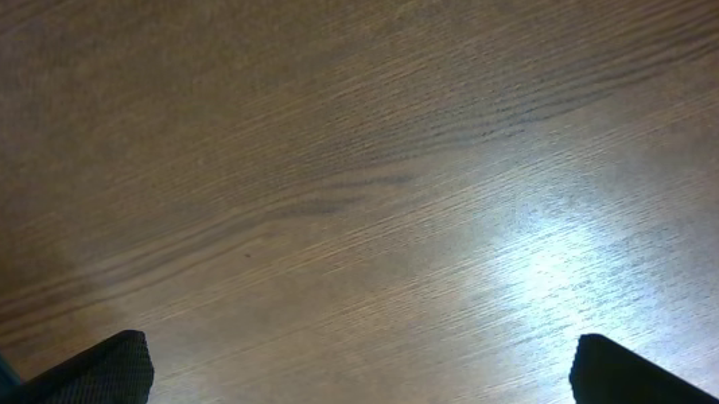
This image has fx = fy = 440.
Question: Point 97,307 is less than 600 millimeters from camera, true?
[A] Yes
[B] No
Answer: [A] Yes

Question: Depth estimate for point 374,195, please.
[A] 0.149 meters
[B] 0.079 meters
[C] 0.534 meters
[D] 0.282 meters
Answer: [D] 0.282 meters

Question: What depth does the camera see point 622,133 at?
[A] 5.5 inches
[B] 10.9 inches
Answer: [B] 10.9 inches

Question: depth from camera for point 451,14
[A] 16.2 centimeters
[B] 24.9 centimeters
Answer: [B] 24.9 centimeters

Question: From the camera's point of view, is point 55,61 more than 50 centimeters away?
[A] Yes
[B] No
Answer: [B] No

